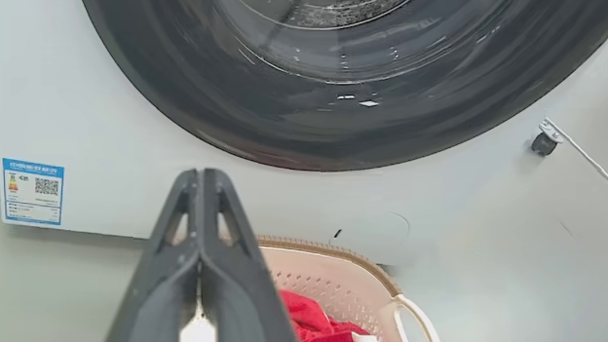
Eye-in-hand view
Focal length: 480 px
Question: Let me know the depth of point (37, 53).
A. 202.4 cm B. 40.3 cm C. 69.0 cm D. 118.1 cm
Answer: B

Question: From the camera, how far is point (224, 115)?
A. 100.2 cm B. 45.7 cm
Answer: B

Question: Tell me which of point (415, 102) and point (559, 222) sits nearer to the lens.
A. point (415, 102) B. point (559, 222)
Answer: A

